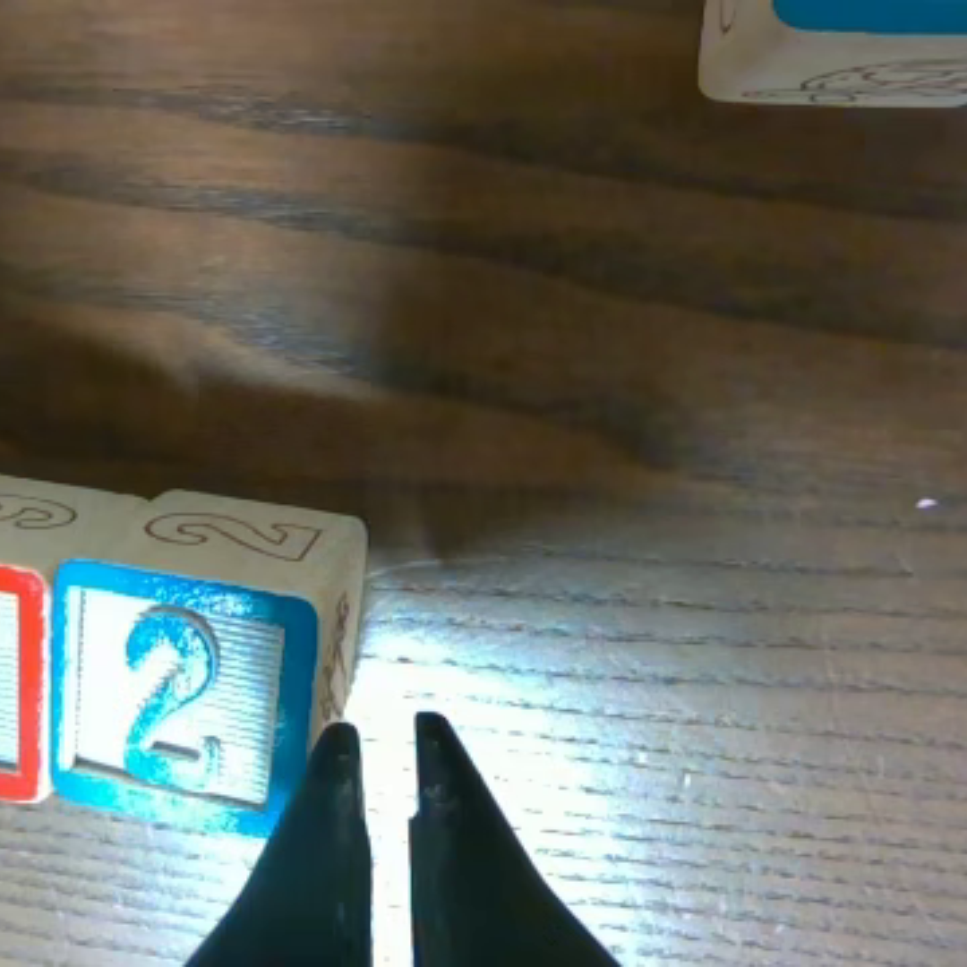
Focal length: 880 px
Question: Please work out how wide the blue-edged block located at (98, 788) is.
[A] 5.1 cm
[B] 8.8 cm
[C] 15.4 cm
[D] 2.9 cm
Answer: [D]

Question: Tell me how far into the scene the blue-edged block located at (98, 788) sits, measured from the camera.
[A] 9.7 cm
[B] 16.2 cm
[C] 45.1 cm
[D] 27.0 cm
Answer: [A]

